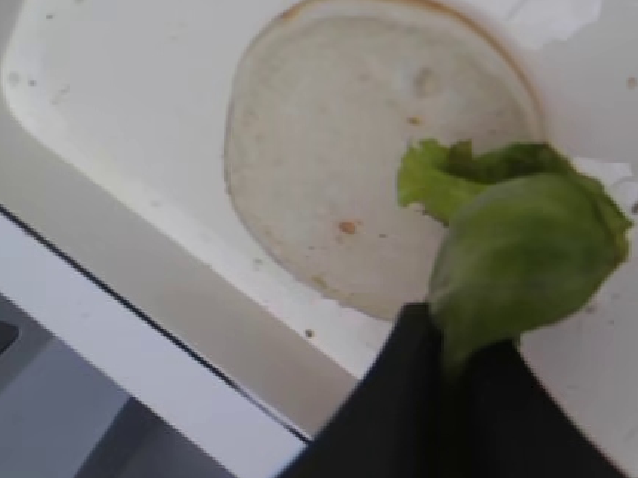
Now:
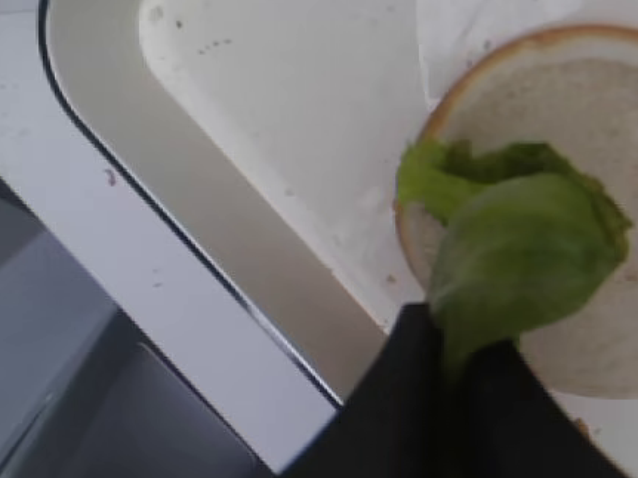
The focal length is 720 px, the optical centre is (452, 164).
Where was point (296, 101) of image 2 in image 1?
[135, 122]
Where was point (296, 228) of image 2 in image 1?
[168, 234]
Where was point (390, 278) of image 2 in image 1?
[254, 259]
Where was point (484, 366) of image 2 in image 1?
on the gripper
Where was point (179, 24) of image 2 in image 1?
[32, 83]
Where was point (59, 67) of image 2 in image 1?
out of view
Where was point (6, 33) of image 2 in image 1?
out of view
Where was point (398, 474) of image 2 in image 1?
on the gripper
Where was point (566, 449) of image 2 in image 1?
on the gripper
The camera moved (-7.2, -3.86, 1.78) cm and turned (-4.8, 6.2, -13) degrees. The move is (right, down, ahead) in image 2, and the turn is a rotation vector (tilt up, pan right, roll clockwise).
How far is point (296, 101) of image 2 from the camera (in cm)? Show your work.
In image 1: (135, 122)
Lens distortion: small
Without the rotation = (135, 122) rotated by (4.8, -6.2, 13) degrees = (59, -27)
Disparity in x = 59 - 296 = -237 px
Pixels from centre = 59 - 452 = -393 px
Depth = (focal length * move right - pixels from centre * move ahead) / disparity = (720 * (-7.2) - (-393) * 1.78) / (-237) = (-5184 - (-699.54)) / (-237) = -4484.46 / (-237) = 18.9 cm
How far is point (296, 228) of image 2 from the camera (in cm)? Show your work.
In image 1: (168, 234)
Lens distortion: small
Without the rotation = (168, 234) rotated by (4.8, -6.2, 13) degrees = (72, 98)
Disparity in x = 72 - 296 = -224 px
Pixels from centre = 72 - 452 = -380 px
Depth = (focal length * move right - pixels from centre * move ahead) / disparity = (720 * (-7.2) - (-380) * 1.78) / (-224) = (-5184 - (-676.4)) / (-224) = -4507.6 / (-224) = 20.1 cm
